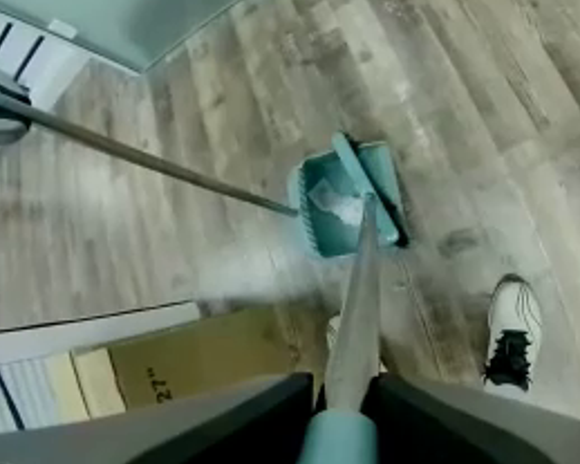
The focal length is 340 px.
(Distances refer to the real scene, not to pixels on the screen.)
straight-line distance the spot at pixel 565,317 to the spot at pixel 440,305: 261 mm
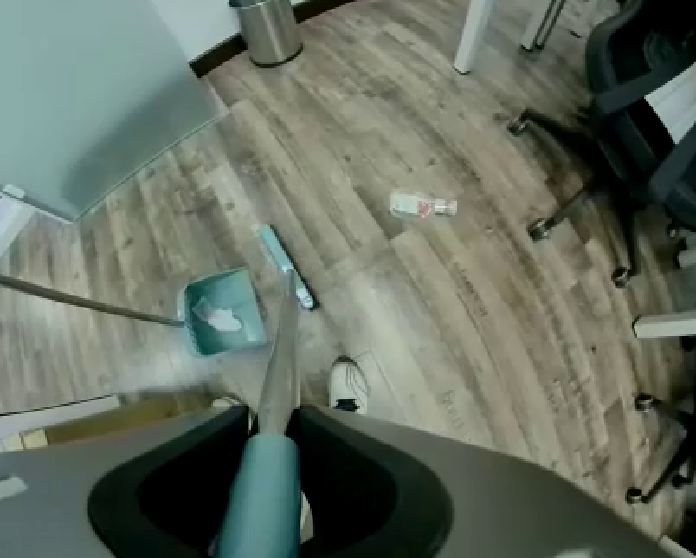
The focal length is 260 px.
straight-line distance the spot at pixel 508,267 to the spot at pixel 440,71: 783 mm
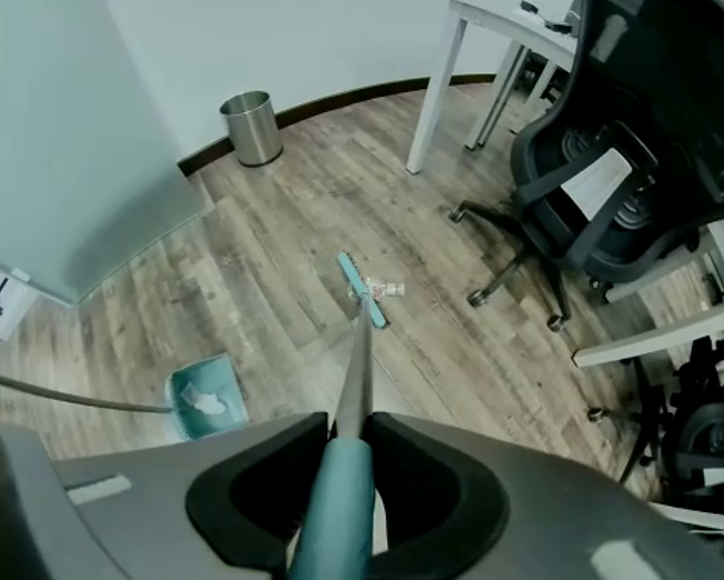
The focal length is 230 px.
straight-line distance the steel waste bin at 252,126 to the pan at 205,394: 1101 mm
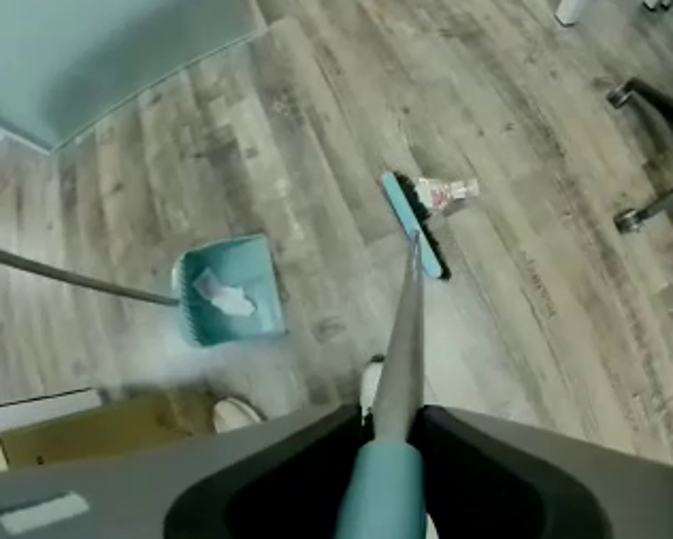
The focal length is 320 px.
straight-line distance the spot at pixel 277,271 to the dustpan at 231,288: 126 mm
